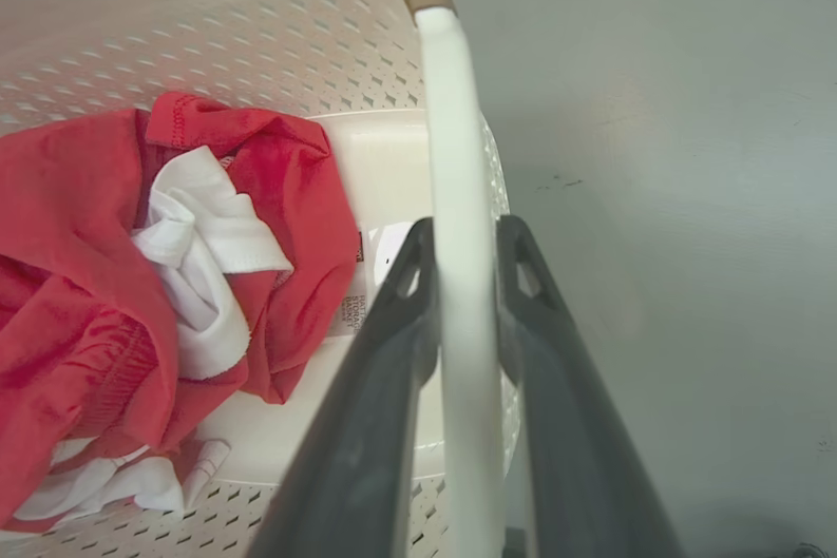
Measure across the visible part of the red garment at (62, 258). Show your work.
Real size: about 13.4 cm
Edges: (5, 137), (154, 450)
Apparent size = sqrt((154 - 5)^2 + (450 - 137)^2) = 347 px
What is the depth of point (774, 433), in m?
0.333
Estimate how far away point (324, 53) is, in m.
0.219
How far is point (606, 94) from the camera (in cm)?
38.9
